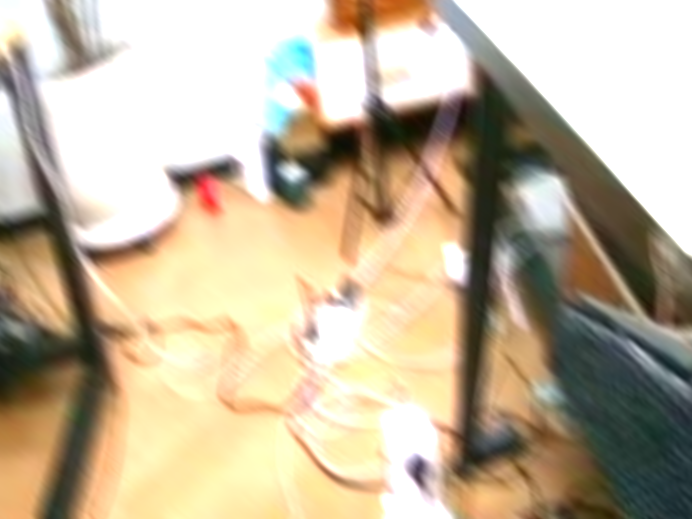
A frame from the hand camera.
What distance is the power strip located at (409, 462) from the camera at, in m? About 1.2 m
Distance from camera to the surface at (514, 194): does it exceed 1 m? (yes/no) Yes
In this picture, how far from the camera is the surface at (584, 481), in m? About 1.3 m
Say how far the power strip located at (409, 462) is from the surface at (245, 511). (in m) About 0.4 m
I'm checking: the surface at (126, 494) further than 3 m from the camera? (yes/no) No
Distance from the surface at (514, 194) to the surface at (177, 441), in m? About 1.0 m
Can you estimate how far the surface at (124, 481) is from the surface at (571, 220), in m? About 1.0 m
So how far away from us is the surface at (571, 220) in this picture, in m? About 1.4 m
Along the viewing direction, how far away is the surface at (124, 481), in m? About 1.4 m
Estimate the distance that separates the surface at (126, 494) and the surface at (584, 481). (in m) About 0.9 m
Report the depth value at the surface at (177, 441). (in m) About 1.5 m
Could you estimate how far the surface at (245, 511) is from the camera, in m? About 1.3 m
